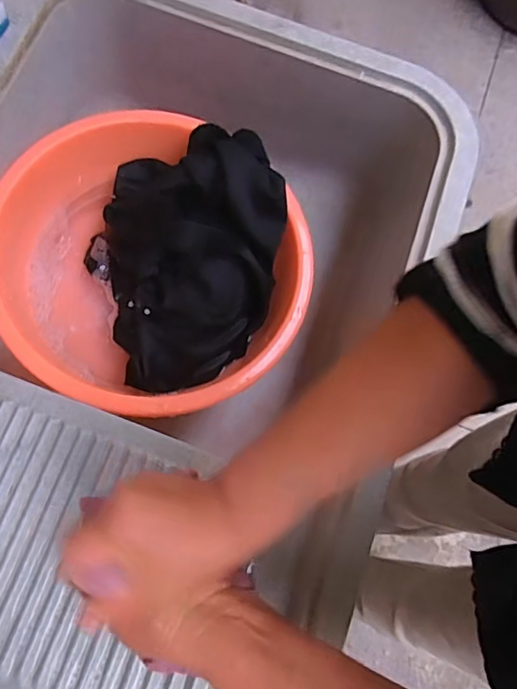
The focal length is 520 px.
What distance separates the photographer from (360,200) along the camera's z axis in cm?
74.9

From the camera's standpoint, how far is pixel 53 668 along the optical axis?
419mm

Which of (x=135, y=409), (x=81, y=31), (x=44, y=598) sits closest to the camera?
(x=44, y=598)

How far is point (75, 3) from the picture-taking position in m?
0.611

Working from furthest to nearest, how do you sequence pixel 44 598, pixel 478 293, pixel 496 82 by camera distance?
pixel 496 82
pixel 44 598
pixel 478 293

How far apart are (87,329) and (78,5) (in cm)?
38.7

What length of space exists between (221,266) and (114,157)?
0.206 metres

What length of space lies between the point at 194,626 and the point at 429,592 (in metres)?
0.555

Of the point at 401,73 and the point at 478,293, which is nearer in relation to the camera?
the point at 478,293

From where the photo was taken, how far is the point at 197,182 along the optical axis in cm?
57.1

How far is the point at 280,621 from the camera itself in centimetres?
34.0

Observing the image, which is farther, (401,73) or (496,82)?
(496,82)

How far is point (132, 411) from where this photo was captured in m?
0.516

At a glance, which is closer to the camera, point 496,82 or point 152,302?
point 152,302

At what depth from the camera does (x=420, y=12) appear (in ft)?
5.813

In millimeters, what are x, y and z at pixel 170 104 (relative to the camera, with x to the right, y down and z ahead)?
(-137, -345, 763)

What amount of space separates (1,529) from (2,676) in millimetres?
124

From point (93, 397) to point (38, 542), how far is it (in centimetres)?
14.8

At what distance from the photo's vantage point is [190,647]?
31.6cm

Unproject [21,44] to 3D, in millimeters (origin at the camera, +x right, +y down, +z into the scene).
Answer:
(-261, -324, 543)

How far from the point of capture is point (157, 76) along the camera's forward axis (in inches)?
28.14

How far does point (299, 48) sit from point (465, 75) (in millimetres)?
1322

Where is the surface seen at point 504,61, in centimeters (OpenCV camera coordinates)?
(68.7, -82.6, 173.7)
